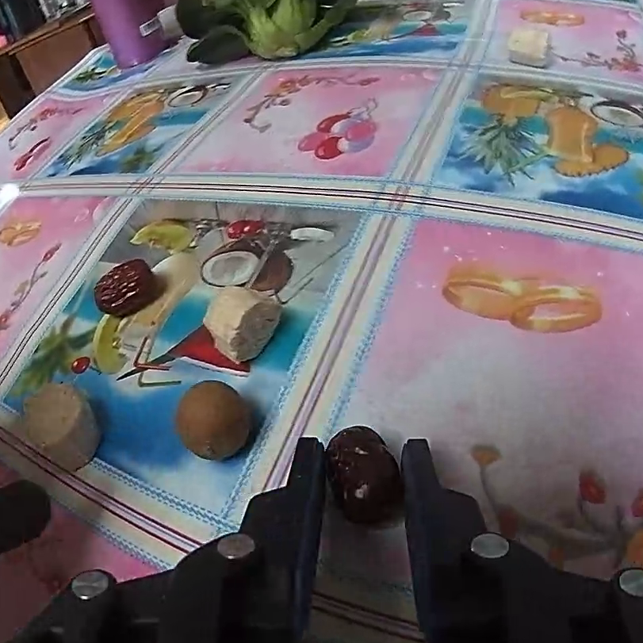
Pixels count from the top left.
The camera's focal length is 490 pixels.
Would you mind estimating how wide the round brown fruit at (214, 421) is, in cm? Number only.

2.4

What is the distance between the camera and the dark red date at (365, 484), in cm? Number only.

11.3

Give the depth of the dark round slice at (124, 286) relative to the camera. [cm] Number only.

17.9

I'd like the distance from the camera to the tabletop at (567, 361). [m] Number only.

0.142

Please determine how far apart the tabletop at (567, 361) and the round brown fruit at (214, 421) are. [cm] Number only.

10.6

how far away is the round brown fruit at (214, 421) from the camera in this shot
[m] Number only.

0.127

